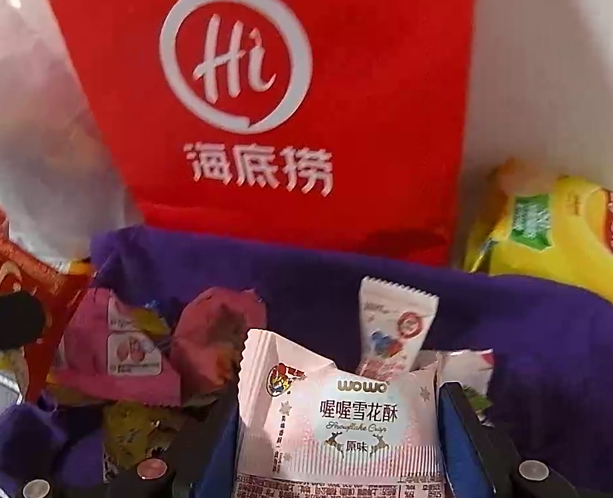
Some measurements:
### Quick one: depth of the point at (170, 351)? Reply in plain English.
Maybe 18.6cm.

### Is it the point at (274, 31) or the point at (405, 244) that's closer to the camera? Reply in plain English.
The point at (274, 31) is closest.

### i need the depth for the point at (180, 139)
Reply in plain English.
Close to 23.3cm.

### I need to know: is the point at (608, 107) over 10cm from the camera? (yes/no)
Yes.

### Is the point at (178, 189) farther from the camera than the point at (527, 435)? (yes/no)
Yes.

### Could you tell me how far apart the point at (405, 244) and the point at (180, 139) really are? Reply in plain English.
About 14.7cm.

